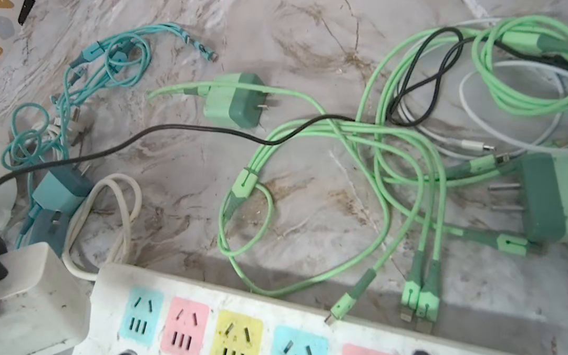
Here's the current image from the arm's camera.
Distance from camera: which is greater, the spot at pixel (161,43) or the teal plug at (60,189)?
spot at pixel (161,43)

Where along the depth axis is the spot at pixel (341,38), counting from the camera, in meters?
0.306

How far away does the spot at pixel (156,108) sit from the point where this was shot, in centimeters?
37.9

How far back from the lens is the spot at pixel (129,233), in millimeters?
317

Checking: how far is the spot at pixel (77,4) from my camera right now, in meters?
0.554

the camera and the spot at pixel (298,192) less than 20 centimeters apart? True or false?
false

